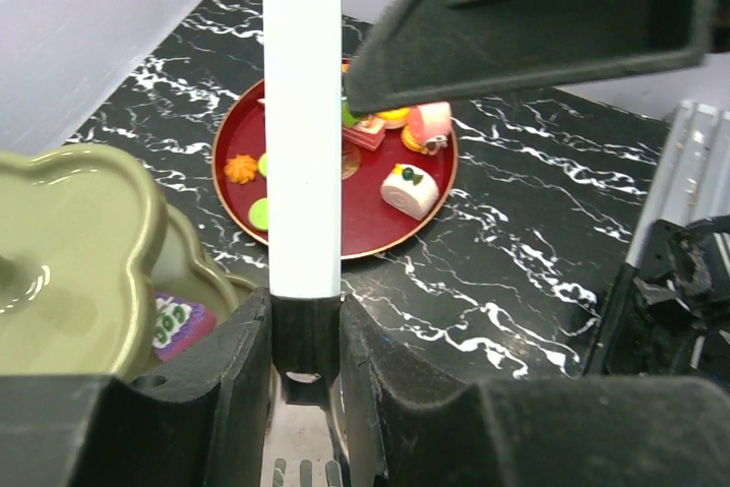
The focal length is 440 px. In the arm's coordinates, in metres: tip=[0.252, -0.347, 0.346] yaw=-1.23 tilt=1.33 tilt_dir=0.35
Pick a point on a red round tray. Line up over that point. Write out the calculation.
Red round tray: at (378, 227)
Going straight down, the gripper lands at: (305, 299)
Offset right in the picture ≈ 0.065 m
Offset up in the picture ≈ 0.199 m
Picture right, in the arm's axes = (cos(yaw), sin(yaw)) = (cos(-1.23), sin(-1.23)) = (0.334, -0.942)
Picture up, in the arm's axes = (-sin(yaw), cos(yaw)) = (0.942, 0.334)
Move = offset right × picture right + offset up × picture up = 0.065 × (0.334, -0.942) + 0.199 × (0.942, 0.334) = (0.209, 0.005) m
New position = tip + move = (0.252, -0.347) + (0.209, 0.005) = (0.461, -0.342) m
Length of the move = √(0.209² + 0.005²) = 0.209 m
Lined up to begin with (within 0.02 m)? 0.209 ≥ 0.02, so no
